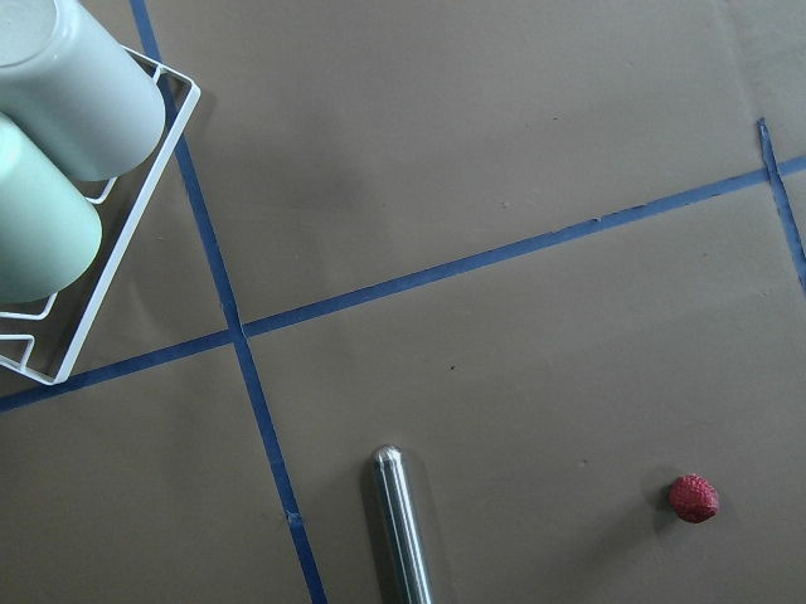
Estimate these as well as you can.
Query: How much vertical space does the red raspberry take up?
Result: 29 mm
